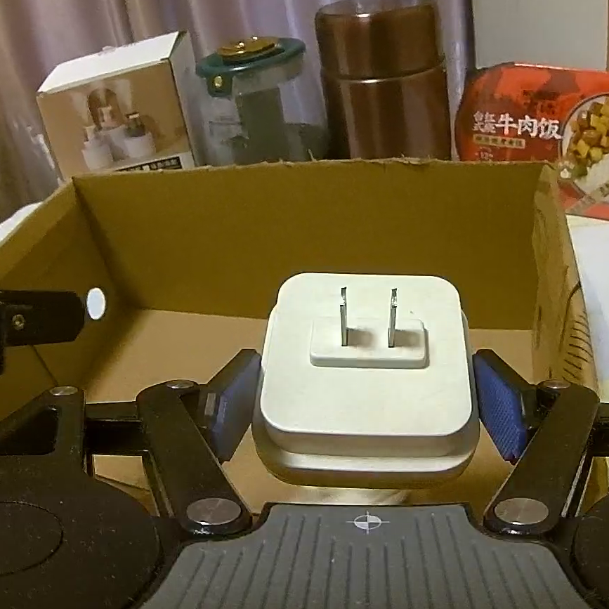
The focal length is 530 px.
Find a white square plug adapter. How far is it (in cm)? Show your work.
Position in the image: (366, 399)
Opposite edges: (260, 378), (473, 384)
Apparent size = sqrt((473 - 260)**2 + (384 - 378)**2) = 213 px
Real size ~ 5.0 cm
Distance from the camera = focal length * real size / apparent size = 530 * 5.0 / 213 = 12.4 cm
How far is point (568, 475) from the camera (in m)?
0.065
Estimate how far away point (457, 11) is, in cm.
122.9
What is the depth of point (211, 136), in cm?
45.1
